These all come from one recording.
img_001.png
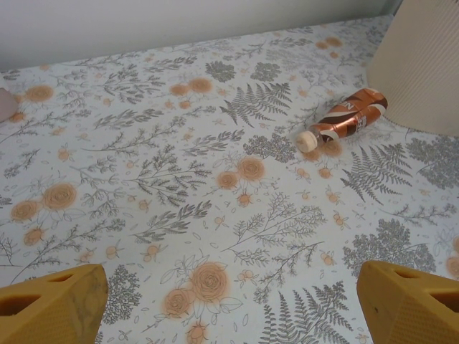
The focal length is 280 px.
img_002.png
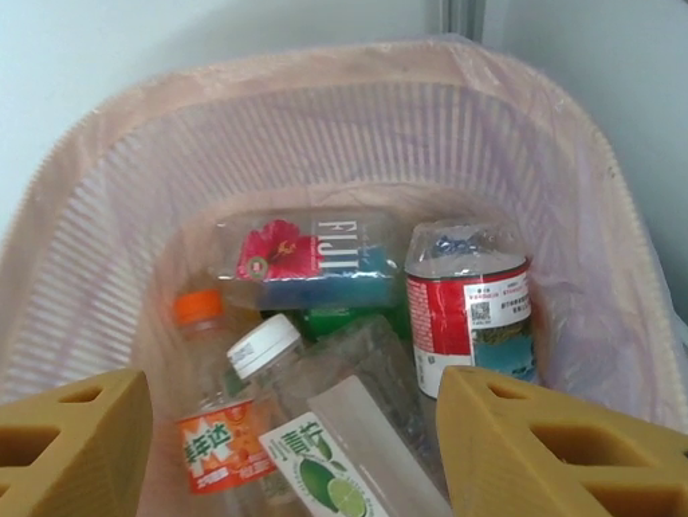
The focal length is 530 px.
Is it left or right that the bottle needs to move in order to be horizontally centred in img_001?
left
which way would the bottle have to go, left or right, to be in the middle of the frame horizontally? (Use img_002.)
right
